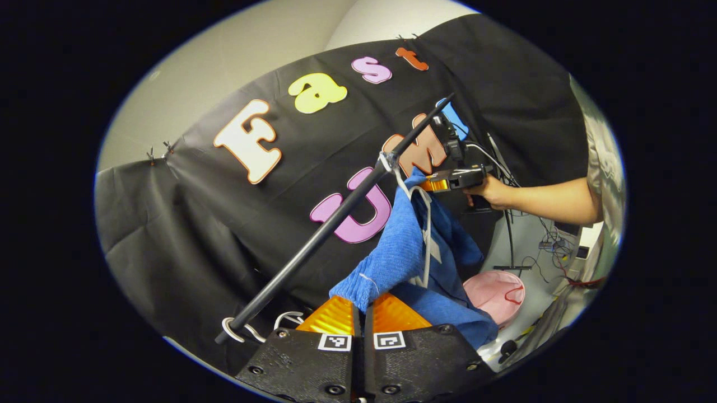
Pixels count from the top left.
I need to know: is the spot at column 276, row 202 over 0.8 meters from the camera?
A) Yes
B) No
B

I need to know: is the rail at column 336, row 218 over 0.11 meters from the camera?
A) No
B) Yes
B

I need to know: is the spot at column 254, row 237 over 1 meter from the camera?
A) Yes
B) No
B

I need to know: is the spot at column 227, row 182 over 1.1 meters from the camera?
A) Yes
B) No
B

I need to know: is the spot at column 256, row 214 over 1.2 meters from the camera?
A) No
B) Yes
A

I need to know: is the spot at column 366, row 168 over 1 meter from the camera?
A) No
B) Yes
A

